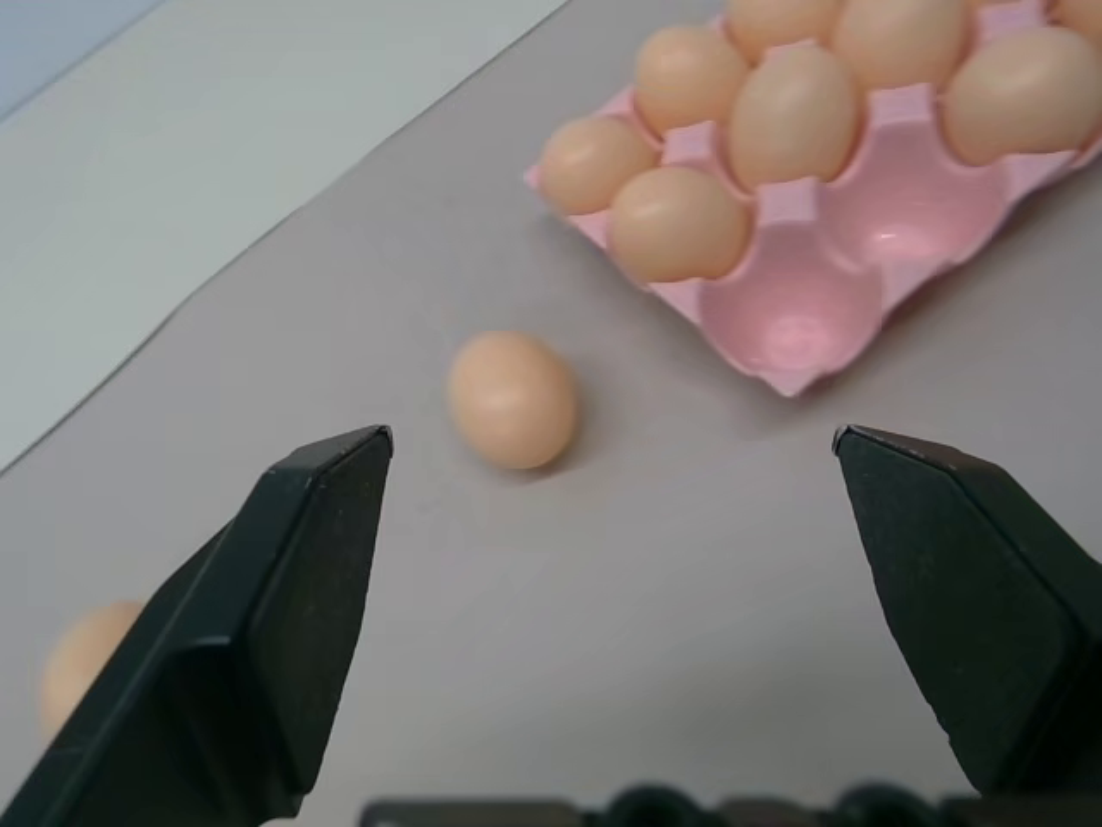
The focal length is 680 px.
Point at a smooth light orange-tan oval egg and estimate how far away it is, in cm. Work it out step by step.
Position in the image: (594, 154)
Edges: (548, 198), (631, 125)
Apparent size = √((631 - 548)² + (198 - 125)²) = 111 px
Actual size ≈ 3.9 cm
Distance from the camera = focal length · actual size / apparent size = 680 · 3.9 / 111 = 23.9 cm
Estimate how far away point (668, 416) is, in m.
0.218
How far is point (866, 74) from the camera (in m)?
0.215
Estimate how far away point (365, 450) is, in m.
0.090
